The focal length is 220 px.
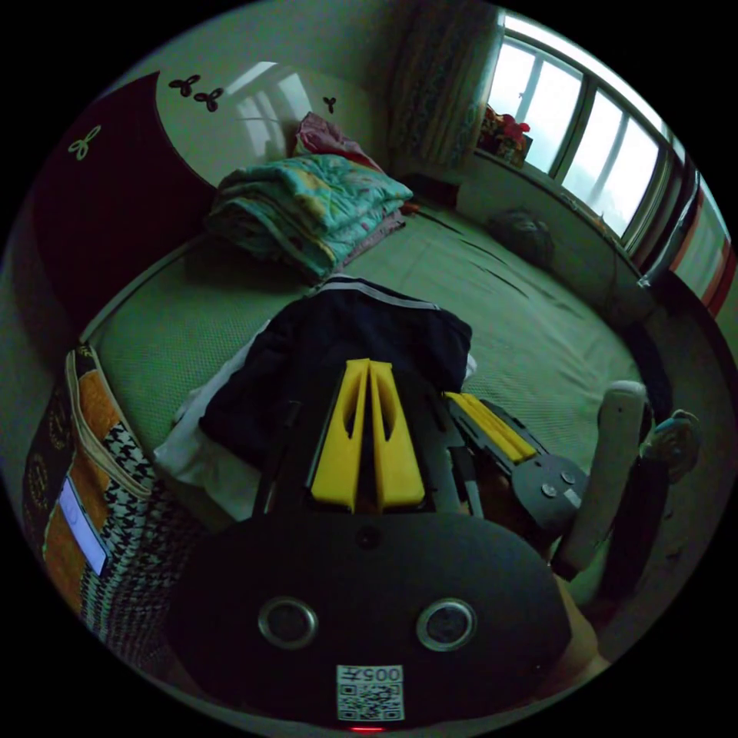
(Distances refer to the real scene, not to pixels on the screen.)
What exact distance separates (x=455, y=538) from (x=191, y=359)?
0.371 meters

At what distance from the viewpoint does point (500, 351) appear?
399mm

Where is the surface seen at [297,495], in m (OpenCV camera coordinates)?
(-0.024, 0.038, 0.060)

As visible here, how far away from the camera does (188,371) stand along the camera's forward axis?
249 millimetres

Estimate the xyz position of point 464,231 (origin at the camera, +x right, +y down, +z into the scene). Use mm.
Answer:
(439, -680, 834)

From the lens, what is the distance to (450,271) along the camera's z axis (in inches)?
21.62

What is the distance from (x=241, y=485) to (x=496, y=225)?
1.424 meters

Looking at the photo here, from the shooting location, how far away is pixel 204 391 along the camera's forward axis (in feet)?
0.621

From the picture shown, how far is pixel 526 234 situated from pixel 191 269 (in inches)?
53.97

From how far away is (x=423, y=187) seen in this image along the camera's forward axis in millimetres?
992

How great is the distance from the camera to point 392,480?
6.7cm

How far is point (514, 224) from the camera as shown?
2.686 ft

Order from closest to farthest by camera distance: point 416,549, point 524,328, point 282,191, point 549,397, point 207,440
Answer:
point 416,549 → point 207,440 → point 282,191 → point 549,397 → point 524,328

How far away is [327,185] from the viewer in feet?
1.185

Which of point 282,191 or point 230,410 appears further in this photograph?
point 282,191

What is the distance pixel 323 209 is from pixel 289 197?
0.073m

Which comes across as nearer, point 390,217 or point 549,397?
point 549,397

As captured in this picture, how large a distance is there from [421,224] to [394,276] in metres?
0.494

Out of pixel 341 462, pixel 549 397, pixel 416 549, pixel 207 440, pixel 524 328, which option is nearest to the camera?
pixel 416 549

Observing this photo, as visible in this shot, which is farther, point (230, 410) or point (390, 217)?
point (390, 217)

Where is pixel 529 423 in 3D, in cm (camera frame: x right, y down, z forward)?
(28.2, 8.6, 32.2)

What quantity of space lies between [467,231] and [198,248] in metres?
1.059

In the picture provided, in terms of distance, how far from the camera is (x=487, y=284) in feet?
1.845
